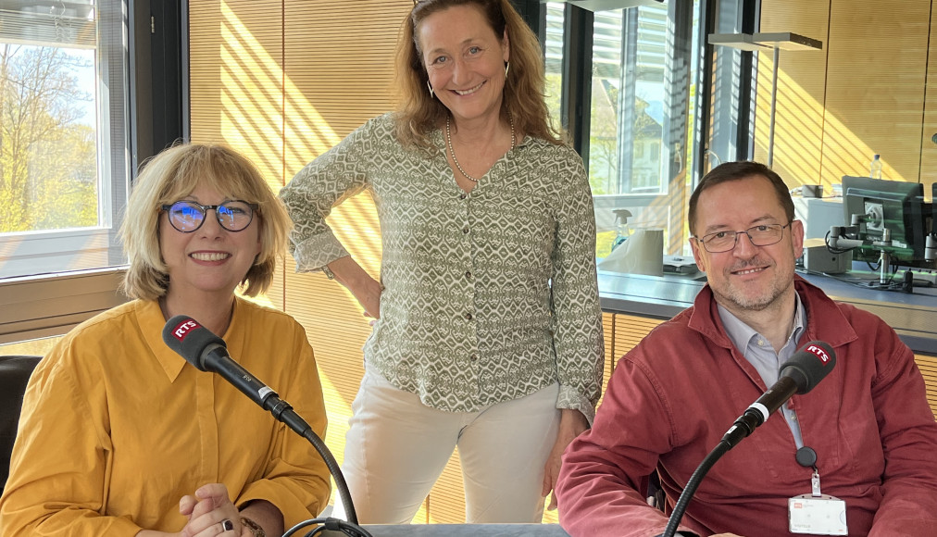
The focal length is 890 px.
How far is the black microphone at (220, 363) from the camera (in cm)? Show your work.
Edges: (168, 319), (356, 513)
Actual size parallel to the image plane ≈ 34.0 cm
Size in the image = √((356 − 168)² + (513 − 319)²) = 270 px
Distance from the camera = focal length × actual size ÷ size in the image = 890 × 34.0 ÷ 270 = 112.1 cm
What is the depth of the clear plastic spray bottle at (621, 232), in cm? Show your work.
Edges: (614, 209), (613, 251)
Actual size parallel to the image plane ≈ 16.5 cm
Size in the image = √((614 − 613)² + (251 − 209)²) = 42 px
Distance from the camera = focal length × actual size ÷ size in the image = 890 × 16.5 ÷ 42 = 349.6 cm
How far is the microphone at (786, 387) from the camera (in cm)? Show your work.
Edges: (726, 450), (830, 346)
Actual size parallel to the image plane ≈ 19.1 cm
Size in the image = √((830 − 726)² + (450 − 346)²) = 147 px
Distance from the camera = focal length × actual size ÷ size in the image = 890 × 19.1 ÷ 147 = 115.6 cm
